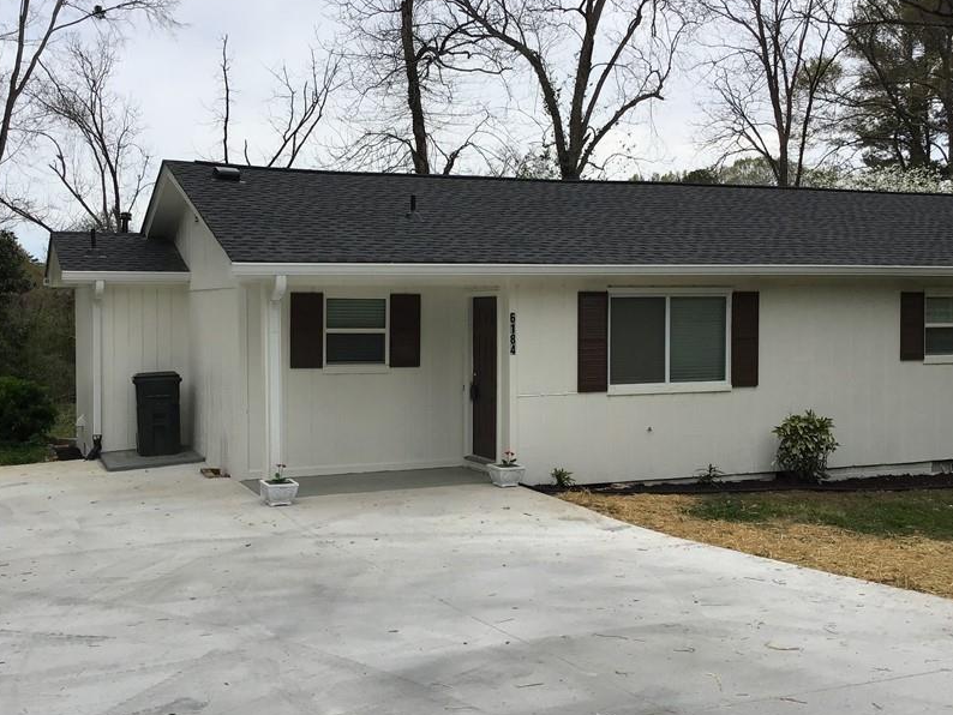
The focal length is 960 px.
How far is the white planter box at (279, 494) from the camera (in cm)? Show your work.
Edge pixels: (260, 492), (298, 492)
True span ≈ 35.5 cm
Span in pixels = 298 − 260 = 38 px
Depth = focal length × true span ÷ span in pixels = 960 × 35.5 ÷ 38 = 896.8 cm
